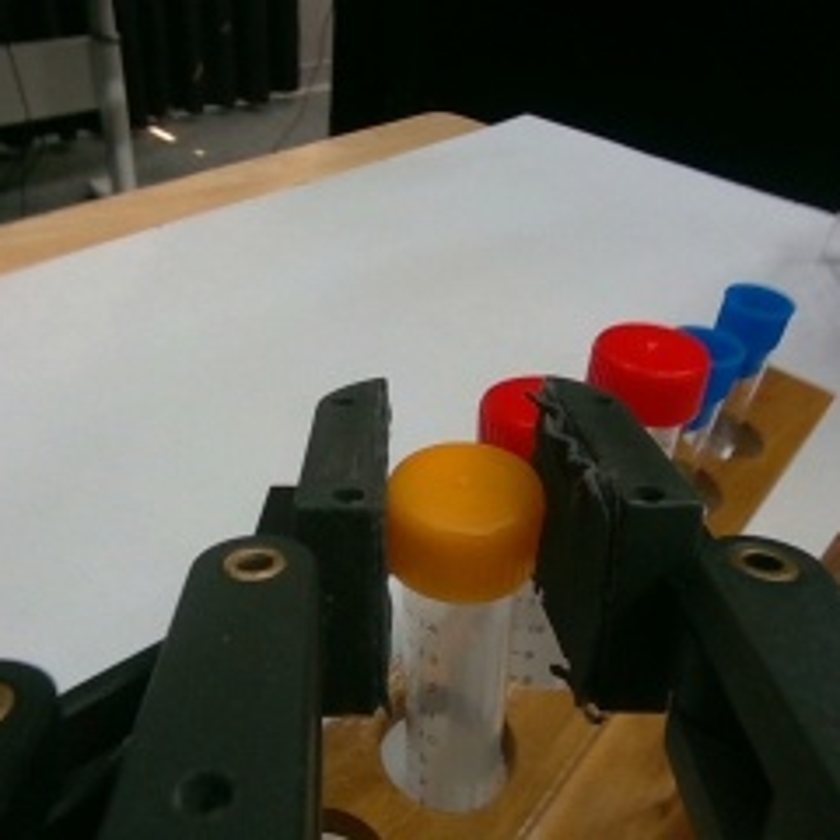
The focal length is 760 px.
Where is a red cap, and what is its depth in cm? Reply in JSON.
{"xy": [645, 362], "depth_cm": 13.3}
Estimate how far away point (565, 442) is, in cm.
8.8
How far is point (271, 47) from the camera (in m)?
2.522
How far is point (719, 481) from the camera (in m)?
0.185
